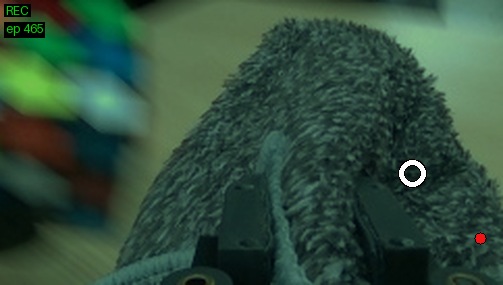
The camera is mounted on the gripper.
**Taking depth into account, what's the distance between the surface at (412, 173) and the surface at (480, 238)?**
0.026 meters

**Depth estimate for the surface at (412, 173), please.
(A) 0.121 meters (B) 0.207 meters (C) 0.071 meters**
A

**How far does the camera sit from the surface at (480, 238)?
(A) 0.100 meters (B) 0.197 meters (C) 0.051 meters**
A

